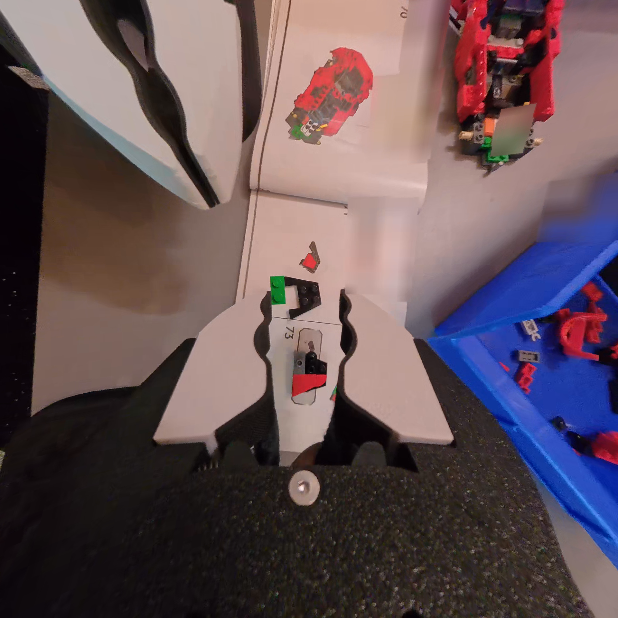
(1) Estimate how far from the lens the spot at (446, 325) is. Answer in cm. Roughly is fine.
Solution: 19 centimetres, roughly.
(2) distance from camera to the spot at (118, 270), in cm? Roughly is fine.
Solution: The spot at (118, 270) sits about 19 centimetres away.
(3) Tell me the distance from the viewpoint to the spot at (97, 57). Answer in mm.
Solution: 76 millimetres.
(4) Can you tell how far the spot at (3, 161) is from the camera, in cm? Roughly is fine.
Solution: That's 17 centimetres.
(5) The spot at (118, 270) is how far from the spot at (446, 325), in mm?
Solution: 238 millimetres or so.
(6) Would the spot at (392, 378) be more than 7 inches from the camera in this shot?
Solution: No.
